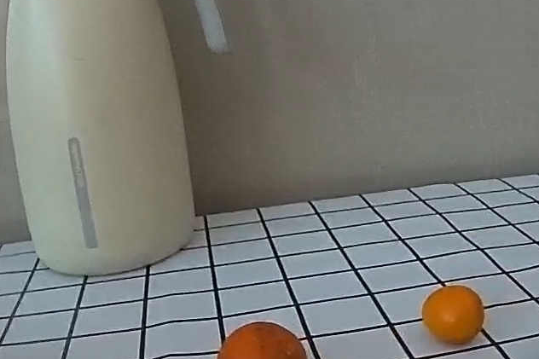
**Trimming the image upward from its lower edge, which of the smaller smooth orange at pixel [453, 313] or the thermos jug at pixel [99, 89] is the last to be trimmed off?**
the thermos jug

**Which word wrongly describes where the thermos jug at pixel [99, 89] is relative to the smaller smooth orange at pixel [453, 313], left or right?**
right

**Could the gripper sweep through the whole left half of the photo and hit the smaller smooth orange at pixel [453, 313]?**
no

**Which is nearer to bumping into the bottom border of the picture: the smaller smooth orange at pixel [453, 313] or the thermos jug at pixel [99, 89]?**
the smaller smooth orange

**Does the thermos jug at pixel [99, 89] lie within pixel columns width / 2 to width?**
no

